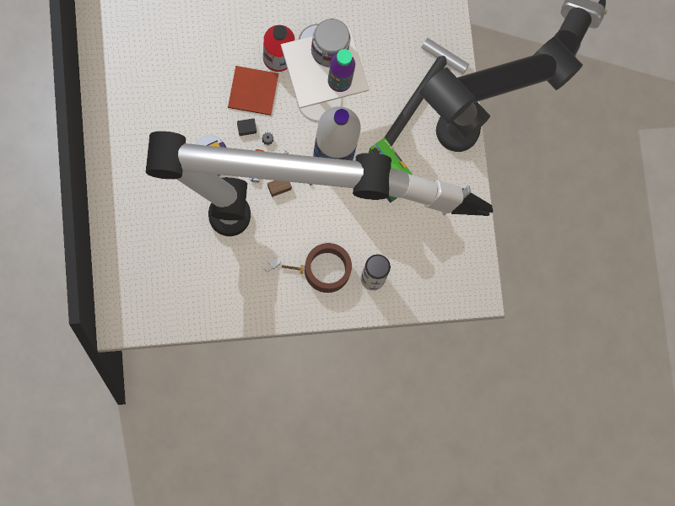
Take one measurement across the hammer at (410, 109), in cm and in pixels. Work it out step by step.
True size ≈ 25.0 cm
Edges: (389, 143), (448, 50)
Apparent size = √((448 - 389)² + (143 - 50)²) = 110 px
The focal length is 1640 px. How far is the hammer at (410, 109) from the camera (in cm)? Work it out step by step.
Depth = focal length × true size / apparent size = 1640 × 25.0 / 110 = 372.7 cm
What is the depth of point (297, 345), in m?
4.374
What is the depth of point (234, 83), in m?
3.596
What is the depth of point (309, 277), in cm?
347.4
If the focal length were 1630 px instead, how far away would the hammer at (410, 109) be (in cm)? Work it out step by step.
Depth = focal length × true size / apparent size = 1630 × 25.0 / 110 = 370.5 cm
